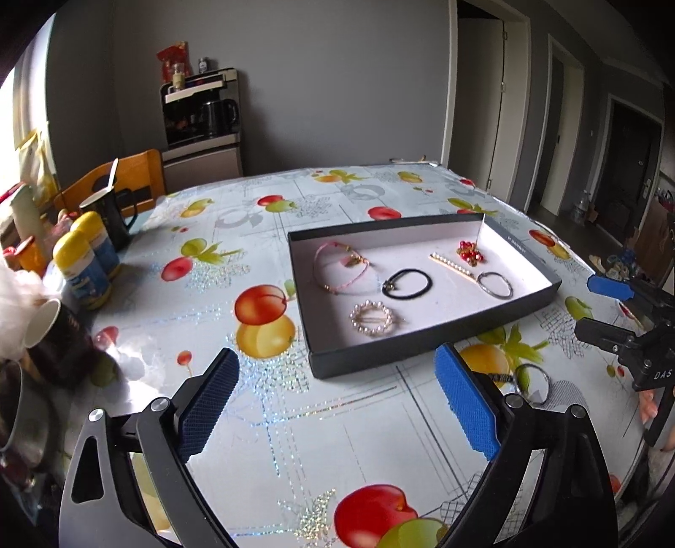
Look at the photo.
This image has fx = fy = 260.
Q: closest to cam between the spot at pixel x=549, y=370 and the spot at pixel x=309, y=145?
A: the spot at pixel x=549, y=370
Q: Say which is more distant from the camera: the spot at pixel x=483, y=384 or the spot at pixel x=331, y=141.
A: the spot at pixel x=331, y=141
Q: Where along the depth axis is the spot at pixel x=282, y=103, counting from the camera?
A: about 111.4 centimeters
Q: how far apart the spot at pixel x=282, y=103 and the spot at pixel x=483, y=384
A: about 145.3 centimeters
